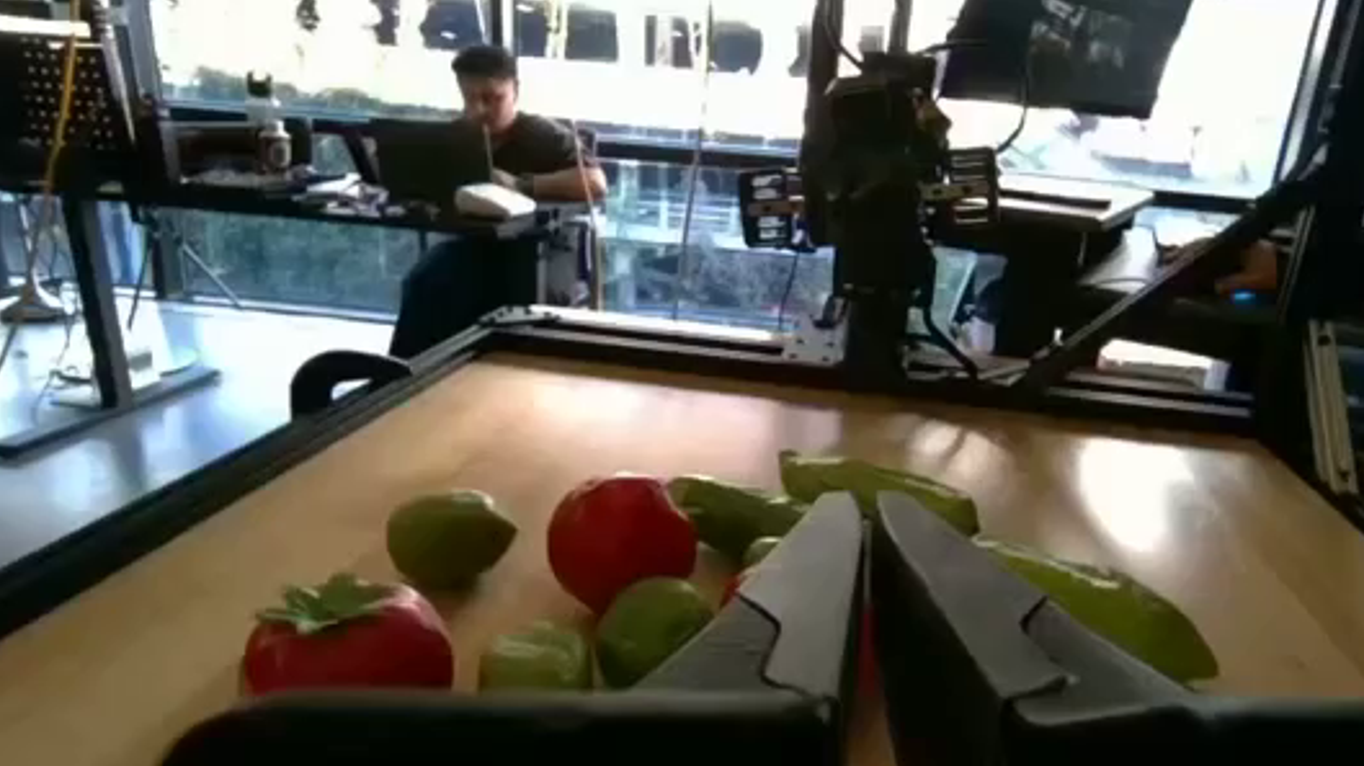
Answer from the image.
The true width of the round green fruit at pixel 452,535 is 5cm.
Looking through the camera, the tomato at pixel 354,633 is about 29cm away.
